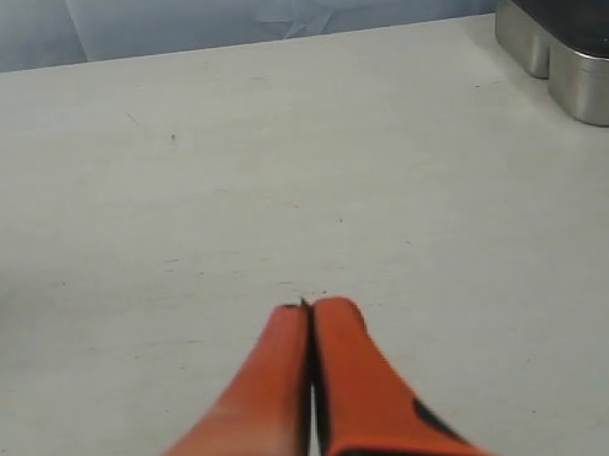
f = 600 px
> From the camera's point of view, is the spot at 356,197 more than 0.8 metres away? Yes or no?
no
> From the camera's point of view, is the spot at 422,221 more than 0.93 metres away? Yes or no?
no
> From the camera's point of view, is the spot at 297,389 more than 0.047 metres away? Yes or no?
yes
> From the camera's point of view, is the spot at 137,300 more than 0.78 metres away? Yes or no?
no
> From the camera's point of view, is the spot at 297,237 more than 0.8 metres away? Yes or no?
no
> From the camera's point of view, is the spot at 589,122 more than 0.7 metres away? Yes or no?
no
